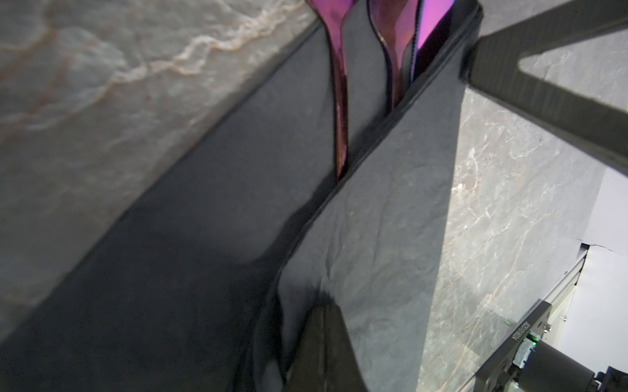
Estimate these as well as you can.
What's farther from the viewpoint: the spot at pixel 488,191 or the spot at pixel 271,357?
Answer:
The spot at pixel 488,191
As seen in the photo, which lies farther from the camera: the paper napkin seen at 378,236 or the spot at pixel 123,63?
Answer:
The paper napkin seen at 378,236
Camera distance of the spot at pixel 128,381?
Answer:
6.4 cm
